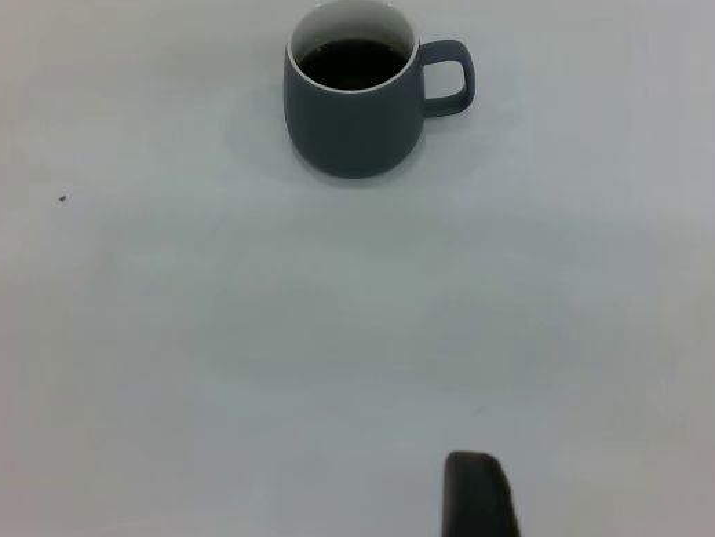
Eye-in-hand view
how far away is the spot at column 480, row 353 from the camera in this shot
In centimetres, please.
51.5 centimetres
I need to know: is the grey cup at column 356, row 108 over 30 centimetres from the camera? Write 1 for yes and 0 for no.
1
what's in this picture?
a dark grey mug with a pale inside and dark liquid in it sits on a whitish surface, with a blurry black shape poking in at the bottom edge that's probably part of the gripper.
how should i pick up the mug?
take it by the handle and keep it upright so the dark liquid inside doesn't spill.
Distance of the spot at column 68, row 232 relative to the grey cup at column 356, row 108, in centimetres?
20.9 centimetres
